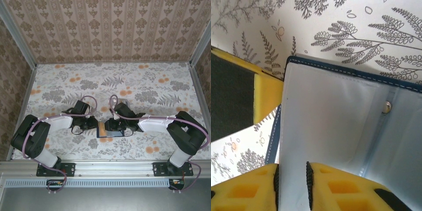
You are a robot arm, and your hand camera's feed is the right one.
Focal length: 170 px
The gripper-frame vertical offset from the gripper line to the small round metal snap stud seen at [387, 107] comes out to 0.03 metres up.
Projected onto the approach axis, the distance from the fingertips to the small round metal snap stud seen at [387, 107] comes to 0.02 metres.
In this image, the small round metal snap stud seen at [387, 107] sits on the gripper's right.
